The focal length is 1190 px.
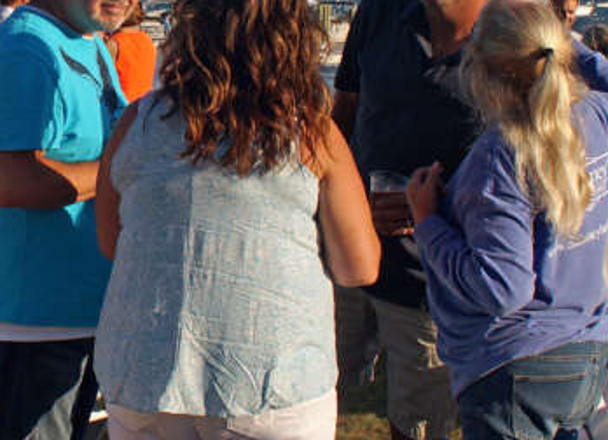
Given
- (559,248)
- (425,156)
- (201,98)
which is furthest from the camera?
(425,156)

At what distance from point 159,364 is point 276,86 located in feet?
1.69

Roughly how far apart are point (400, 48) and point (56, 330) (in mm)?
1111

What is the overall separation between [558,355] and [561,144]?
44 centimetres

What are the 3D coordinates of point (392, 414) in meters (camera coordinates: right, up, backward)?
(0.21, -0.47, -3.01)

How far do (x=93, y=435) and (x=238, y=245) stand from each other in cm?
199

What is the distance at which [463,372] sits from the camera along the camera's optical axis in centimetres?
256

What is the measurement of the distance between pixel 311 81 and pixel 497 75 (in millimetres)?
564

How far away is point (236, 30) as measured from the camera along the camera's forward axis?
2035 mm

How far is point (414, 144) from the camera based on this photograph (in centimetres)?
295

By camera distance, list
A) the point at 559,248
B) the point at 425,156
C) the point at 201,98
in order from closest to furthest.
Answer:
the point at 201,98 → the point at 559,248 → the point at 425,156

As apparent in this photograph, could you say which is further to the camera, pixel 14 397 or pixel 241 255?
pixel 14 397

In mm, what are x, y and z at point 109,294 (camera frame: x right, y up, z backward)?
(-356, -136, -2178)

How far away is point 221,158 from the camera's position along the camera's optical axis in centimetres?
203

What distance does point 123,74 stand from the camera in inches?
204

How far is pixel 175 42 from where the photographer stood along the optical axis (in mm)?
2068

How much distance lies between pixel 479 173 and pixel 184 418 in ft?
2.61

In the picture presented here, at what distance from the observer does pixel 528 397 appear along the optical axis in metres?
2.52

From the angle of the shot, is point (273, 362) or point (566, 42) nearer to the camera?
point (273, 362)

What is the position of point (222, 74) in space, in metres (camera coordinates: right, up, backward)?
(-0.14, 0.25, -2.02)

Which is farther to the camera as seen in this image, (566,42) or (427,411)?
(427,411)

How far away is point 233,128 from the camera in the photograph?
6.59 ft

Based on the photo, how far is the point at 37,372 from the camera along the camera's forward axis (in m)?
2.69
